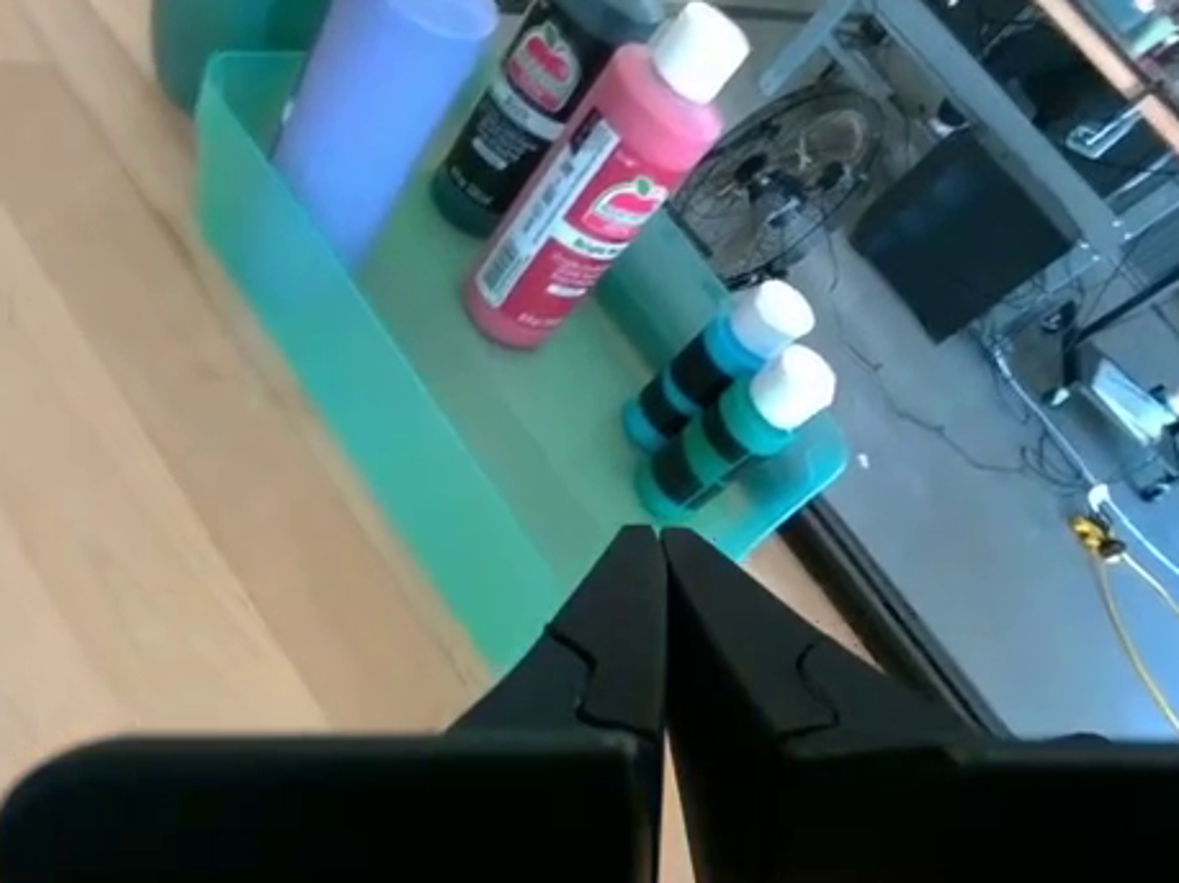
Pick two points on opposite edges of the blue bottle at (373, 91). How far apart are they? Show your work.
Real span: about 4.5 cm
Opposite edges: (310, 55), (435, 126)
Span in pixels = sqrt((435 - 310)^2 + (126 - 55)^2) = 144 px
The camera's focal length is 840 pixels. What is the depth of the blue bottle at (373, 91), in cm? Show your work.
Distance = focal length * real span / span in pixels = 840 * 4.5 / 144 = 26.2 cm
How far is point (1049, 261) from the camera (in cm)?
243.8
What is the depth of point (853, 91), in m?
1.842
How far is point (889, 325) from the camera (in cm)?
253.9
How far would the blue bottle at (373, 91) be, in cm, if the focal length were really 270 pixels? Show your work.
Distance = focal length * real span / span in pixels = 270 * 4.5 / 144 = 8.4 cm
